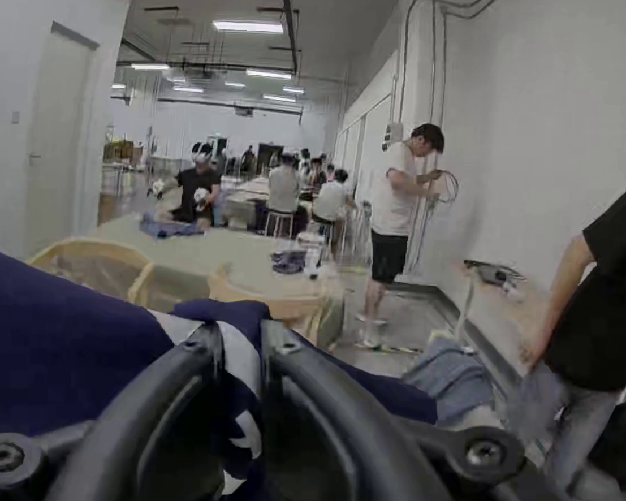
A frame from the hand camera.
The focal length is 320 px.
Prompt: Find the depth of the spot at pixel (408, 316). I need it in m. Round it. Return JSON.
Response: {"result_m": 3.1}

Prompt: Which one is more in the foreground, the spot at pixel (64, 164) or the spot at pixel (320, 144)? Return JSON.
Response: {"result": "spot at pixel (64, 164)"}

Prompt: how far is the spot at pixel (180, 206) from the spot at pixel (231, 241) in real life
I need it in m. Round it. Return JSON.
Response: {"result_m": 0.8}

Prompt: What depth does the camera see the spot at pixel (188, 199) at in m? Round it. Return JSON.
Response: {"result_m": 3.0}

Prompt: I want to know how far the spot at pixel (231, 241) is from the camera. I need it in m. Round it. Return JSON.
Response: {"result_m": 2.7}

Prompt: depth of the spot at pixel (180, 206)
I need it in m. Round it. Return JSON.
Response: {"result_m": 3.0}

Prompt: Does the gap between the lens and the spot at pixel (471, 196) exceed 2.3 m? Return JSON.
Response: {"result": true}

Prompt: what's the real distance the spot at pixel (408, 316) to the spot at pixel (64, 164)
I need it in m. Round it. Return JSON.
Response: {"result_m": 3.8}

